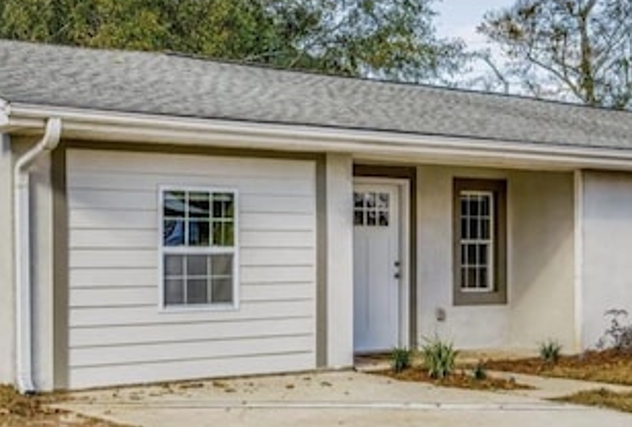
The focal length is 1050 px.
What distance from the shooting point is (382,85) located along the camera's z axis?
49.4 feet

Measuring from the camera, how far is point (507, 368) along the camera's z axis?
1132cm

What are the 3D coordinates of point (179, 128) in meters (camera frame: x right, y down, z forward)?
(-1.20, -0.74, 9.38)

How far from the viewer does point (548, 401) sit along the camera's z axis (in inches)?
353

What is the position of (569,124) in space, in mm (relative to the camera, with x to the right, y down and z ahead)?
(3357, -1177, 14003)

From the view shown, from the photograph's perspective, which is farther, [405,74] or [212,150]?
[405,74]

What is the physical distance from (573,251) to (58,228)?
6229 mm

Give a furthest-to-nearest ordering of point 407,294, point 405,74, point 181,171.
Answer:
point 405,74 → point 407,294 → point 181,171

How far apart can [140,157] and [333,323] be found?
271 cm

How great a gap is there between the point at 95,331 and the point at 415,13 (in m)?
20.0

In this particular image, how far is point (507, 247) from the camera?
1339 cm

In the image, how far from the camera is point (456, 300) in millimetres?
12986

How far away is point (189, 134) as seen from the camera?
950 centimetres

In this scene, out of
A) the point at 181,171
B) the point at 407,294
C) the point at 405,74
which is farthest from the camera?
the point at 405,74

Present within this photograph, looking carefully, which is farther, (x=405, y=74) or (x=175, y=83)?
(x=405, y=74)

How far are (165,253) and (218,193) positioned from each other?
809 millimetres

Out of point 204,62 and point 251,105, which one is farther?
point 204,62

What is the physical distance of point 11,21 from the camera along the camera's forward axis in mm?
23539

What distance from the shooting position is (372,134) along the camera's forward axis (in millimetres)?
10608

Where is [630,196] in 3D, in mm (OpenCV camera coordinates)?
(3906, -214, 13037)

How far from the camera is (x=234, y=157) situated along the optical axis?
1032 centimetres

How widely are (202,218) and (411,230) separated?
3.24m

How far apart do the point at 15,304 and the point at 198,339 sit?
181 cm
